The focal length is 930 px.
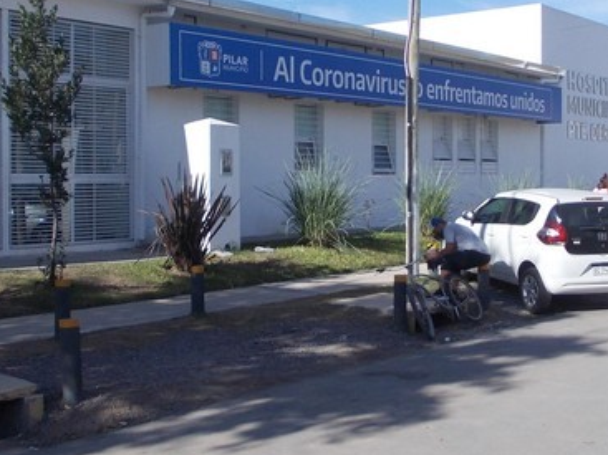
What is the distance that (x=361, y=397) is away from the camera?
7774mm

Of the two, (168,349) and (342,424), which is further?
(168,349)

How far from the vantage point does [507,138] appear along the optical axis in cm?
2682

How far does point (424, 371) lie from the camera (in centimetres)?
881

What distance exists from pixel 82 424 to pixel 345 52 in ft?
46.4

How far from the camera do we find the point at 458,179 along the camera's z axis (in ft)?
78.2

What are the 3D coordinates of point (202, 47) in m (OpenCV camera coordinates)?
(-1.81, -3.24, 16.64)

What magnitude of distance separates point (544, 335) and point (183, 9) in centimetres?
957

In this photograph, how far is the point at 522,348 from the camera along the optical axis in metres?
9.92

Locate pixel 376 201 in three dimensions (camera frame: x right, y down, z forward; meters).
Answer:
(1.74, -0.63, 22.11)

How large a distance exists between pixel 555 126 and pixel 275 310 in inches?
773

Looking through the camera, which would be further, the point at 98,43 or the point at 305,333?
the point at 98,43

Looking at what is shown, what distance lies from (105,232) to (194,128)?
2385 mm

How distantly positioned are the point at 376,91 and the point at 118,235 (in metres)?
7.12

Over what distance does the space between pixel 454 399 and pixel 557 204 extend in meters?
5.31

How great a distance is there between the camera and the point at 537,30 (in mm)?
28283

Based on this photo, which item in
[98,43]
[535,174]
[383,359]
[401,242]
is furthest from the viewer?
[535,174]

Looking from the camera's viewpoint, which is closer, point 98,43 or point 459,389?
point 459,389

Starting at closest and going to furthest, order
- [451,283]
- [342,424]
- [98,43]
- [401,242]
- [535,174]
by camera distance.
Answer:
[342,424], [451,283], [98,43], [401,242], [535,174]

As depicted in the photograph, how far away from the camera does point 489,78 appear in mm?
24395

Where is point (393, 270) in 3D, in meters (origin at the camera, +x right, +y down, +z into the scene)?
(1.58, 0.75, 16.37)

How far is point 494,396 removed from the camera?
7.75 m

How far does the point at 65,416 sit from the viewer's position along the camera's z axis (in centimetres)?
722
